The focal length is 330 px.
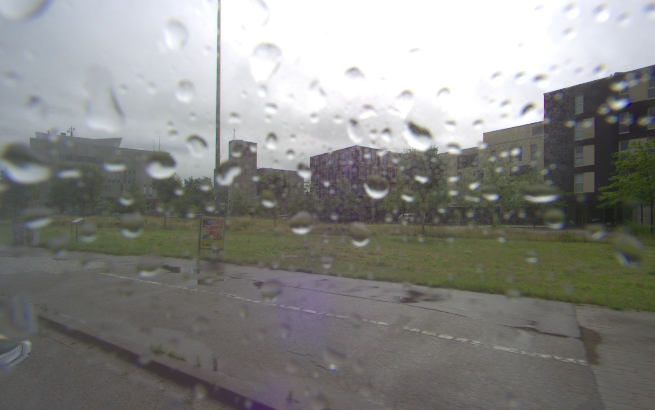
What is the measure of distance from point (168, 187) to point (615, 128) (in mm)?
47047

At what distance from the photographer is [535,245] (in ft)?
51.2

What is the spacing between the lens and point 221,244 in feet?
31.2

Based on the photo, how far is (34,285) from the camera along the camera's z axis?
630 cm

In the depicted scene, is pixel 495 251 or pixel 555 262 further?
pixel 495 251

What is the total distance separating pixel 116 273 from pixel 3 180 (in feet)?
152

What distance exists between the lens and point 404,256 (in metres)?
11.1

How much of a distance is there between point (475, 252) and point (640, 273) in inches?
187

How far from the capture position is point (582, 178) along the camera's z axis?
39.4m

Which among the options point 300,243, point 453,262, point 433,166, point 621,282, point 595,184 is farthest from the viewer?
point 595,184

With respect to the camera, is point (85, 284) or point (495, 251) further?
point (495, 251)

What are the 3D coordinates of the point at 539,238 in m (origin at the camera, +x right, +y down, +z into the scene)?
(11.41, 1.40, 18.10)

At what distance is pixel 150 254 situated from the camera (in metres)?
11.0

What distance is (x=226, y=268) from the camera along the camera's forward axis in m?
8.63

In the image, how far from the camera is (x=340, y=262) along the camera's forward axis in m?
9.46

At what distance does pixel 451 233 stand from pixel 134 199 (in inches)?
2163

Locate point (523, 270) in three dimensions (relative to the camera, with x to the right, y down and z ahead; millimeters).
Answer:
(5023, 1452, 8581)

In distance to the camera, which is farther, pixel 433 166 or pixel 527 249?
pixel 433 166

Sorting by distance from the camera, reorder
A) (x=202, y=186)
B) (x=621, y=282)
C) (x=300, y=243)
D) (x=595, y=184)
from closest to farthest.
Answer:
(x=621, y=282)
(x=300, y=243)
(x=595, y=184)
(x=202, y=186)

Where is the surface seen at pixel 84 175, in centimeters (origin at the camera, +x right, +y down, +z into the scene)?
(-2585, -367, 3558)

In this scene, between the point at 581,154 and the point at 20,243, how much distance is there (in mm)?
50123

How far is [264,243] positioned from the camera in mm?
14739

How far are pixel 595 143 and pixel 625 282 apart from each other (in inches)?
1581
